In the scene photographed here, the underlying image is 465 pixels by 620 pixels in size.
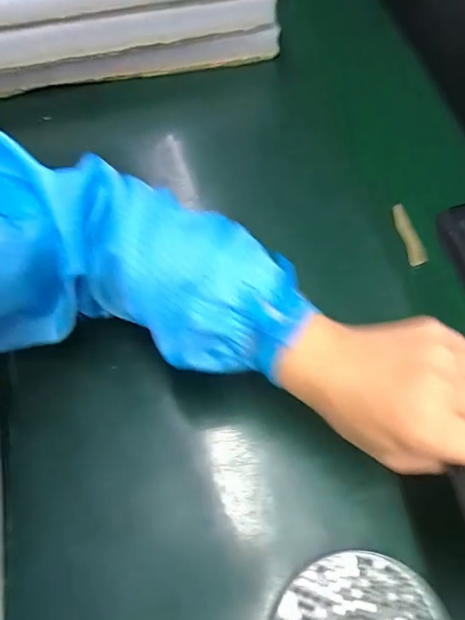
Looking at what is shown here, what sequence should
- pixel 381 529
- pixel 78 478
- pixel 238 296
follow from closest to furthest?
pixel 238 296 < pixel 381 529 < pixel 78 478

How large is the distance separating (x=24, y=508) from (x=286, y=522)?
7.39 inches

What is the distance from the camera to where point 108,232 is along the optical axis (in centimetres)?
29.8

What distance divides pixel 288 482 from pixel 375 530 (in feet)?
0.235

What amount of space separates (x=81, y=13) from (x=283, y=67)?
0.758 ft

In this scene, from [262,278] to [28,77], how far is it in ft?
1.315

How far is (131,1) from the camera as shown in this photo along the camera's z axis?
477 millimetres

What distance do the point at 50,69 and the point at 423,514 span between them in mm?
557

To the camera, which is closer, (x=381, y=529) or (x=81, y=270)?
(x=81, y=270)

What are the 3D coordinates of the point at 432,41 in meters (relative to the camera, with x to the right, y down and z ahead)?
(0.417, -0.546, 0.930)

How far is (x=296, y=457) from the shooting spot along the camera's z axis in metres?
0.331

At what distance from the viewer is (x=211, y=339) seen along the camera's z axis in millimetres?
278

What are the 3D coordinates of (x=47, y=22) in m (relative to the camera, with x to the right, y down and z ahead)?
(-0.175, -0.275, 0.480)

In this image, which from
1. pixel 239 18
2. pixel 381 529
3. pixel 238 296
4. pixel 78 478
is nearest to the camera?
pixel 238 296

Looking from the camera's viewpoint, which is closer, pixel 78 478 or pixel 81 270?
pixel 81 270

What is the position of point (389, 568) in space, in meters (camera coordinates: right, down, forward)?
(0.106, 0.175, 0.284)

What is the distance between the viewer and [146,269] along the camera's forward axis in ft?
0.944

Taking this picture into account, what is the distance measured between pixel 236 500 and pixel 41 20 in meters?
0.480

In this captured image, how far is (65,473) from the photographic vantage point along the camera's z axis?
13.49 inches

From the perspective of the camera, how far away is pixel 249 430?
1.126 feet

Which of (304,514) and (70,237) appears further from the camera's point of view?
(304,514)

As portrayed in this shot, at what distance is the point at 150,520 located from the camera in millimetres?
331

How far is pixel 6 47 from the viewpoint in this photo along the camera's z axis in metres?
0.485
